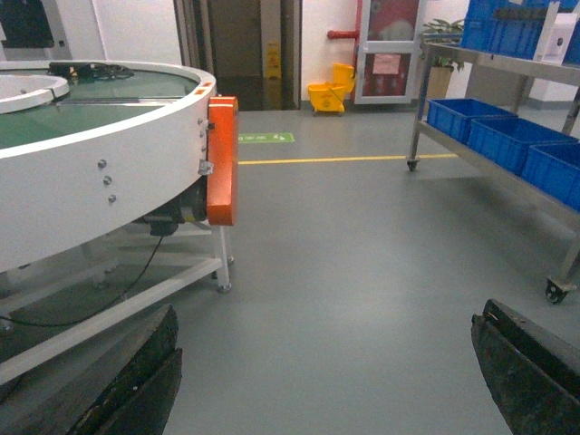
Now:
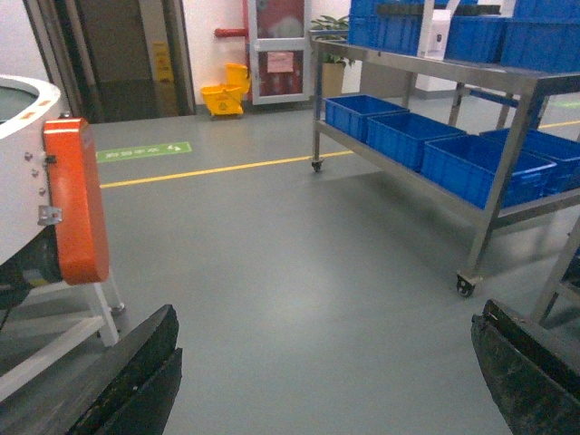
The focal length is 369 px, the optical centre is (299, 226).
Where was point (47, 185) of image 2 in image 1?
[206, 144]
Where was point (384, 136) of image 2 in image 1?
[486, 138]
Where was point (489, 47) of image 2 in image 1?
out of view
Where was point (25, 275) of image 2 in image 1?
[182, 210]
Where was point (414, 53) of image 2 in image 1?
[530, 57]
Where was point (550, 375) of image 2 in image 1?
on the gripper
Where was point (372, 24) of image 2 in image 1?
[488, 27]
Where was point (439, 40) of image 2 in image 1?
[559, 44]
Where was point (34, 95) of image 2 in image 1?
[192, 80]
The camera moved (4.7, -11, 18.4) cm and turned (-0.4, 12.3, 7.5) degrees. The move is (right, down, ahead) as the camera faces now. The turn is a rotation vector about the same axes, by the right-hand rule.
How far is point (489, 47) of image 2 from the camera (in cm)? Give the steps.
Same point in image 1: out of view, so can't triangulate
Depth ≈ 151.1 cm
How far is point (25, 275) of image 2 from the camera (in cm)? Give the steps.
Same point in image 1: (182, 210)
Lens distortion: small
Without the rotation = (182, 210) rotated by (0.4, -12.3, -7.5) degrees = (86, 228)
Shift in x = 86 - 25 = 61 px
Pixels from centre = 86 - 299 = -213 px
Depth = (focal length * move right - pixels from centre * move ahead) / shift = (369 * 4.7 - (-213) * 18.4) / 61 = (1734.3 - (-3919.2)) / 61 = 5653.5 / 61 = 92.7 cm
